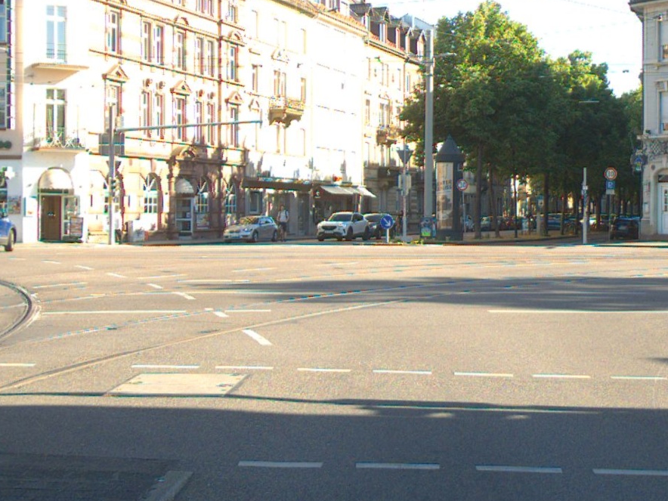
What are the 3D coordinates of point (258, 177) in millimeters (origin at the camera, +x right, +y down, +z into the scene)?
(-4810, -4502, 78707)

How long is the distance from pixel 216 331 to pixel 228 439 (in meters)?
6.10

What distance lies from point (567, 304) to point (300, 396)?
9.35 meters

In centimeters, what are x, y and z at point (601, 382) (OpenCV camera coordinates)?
(226, 107, 1020)

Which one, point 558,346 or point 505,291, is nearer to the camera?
point 558,346

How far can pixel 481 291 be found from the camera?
20101mm

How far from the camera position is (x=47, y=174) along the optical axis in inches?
2310

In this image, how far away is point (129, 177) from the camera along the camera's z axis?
63.9m

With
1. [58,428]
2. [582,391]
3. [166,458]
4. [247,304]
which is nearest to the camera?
[166,458]

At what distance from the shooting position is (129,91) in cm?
6364

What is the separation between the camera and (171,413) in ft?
28.1

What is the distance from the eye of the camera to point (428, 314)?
1596 centimetres

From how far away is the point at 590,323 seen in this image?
15.0m

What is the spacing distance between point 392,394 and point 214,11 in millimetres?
65872

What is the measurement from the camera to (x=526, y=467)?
6961mm

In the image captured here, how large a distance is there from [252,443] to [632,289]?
13.9 m

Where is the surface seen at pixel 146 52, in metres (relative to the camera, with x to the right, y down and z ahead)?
(-10.00, -10.10, 65.91)

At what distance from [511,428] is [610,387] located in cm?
214

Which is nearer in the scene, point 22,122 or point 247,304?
point 247,304

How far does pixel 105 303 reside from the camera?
17.7 m

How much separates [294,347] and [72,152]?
48.9 metres

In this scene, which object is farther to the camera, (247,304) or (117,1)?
(117,1)

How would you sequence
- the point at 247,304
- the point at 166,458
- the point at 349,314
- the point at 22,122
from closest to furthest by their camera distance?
1. the point at 166,458
2. the point at 349,314
3. the point at 247,304
4. the point at 22,122
